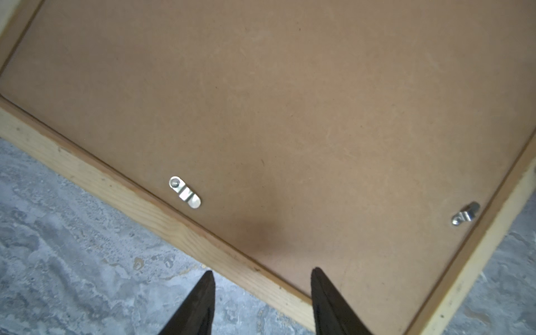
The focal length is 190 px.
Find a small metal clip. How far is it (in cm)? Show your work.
Position in the image: (187, 194)
Edges: (170, 178), (198, 207)
Span in pixels = sqrt((198 - 170)^2 + (207 - 178)^2) = 40 px
True span ≈ 2.6 cm
Depth = focal length * true span / span in pixels = 190 * 2.6 / 40 = 12.3 cm
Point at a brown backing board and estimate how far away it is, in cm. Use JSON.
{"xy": [427, 232], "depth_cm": 13.6}
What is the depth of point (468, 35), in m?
0.129
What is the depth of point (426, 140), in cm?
13.2
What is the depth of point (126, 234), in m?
0.131
